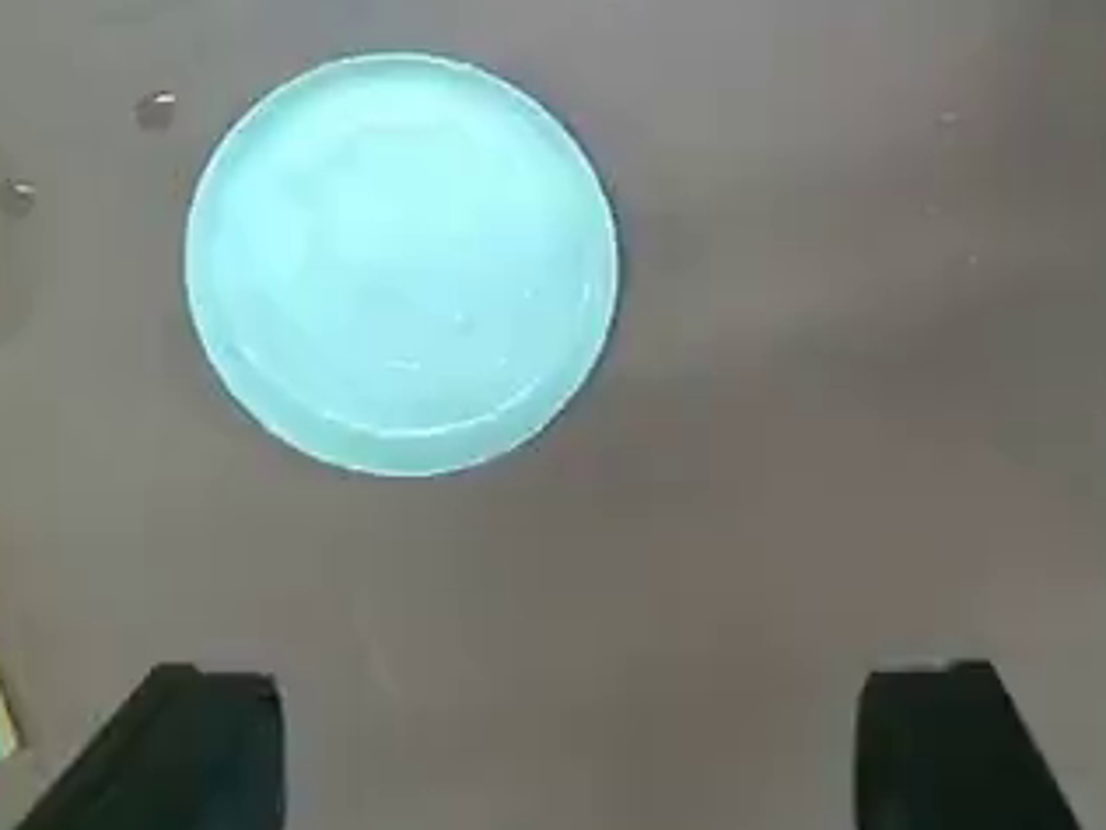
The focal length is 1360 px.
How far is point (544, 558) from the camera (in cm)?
62.8
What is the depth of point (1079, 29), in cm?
59.8
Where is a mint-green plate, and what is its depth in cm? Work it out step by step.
Location: (400, 225)
Endpoints: (187, 264), (617, 264)
Span in the image = 617 − 187 = 430 px
True span ≈ 18.4 cm
Depth = focal length × true span ÷ span in the image = 1360 × 18.4 ÷ 430 = 58.2 cm
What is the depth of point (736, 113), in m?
0.596
